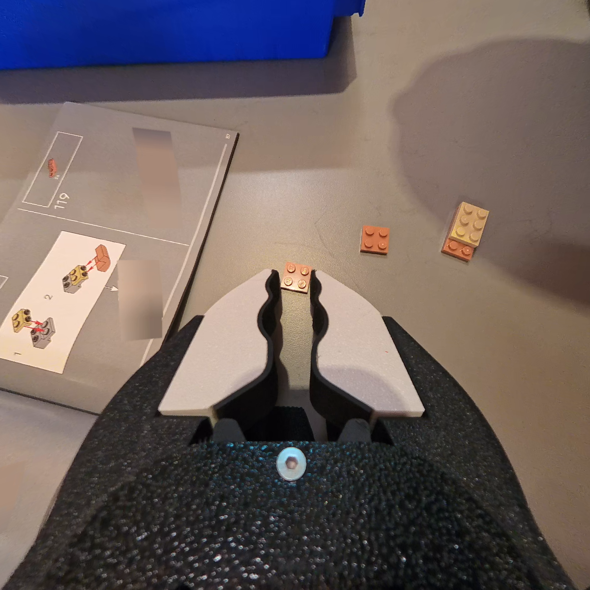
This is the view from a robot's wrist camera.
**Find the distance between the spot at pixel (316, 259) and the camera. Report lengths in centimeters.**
14.9

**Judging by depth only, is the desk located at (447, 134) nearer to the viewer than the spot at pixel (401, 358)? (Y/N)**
N

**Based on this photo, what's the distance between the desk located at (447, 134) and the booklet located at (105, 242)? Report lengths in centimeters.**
23.0

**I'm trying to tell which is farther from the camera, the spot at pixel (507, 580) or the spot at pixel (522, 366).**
spot at pixel (522, 366)

